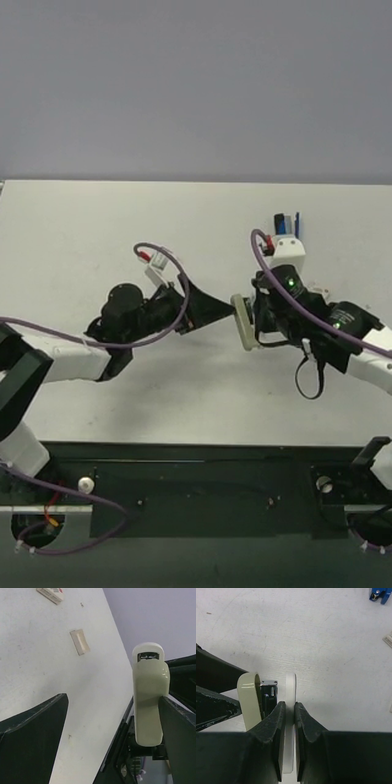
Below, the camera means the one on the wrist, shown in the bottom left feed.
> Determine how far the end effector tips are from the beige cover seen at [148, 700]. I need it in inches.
Around 1.1 inches to the beige cover seen at [148, 700].
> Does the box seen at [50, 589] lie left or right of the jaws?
Looks like left.
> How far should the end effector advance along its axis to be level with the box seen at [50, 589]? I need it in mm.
Something like 253 millimeters.
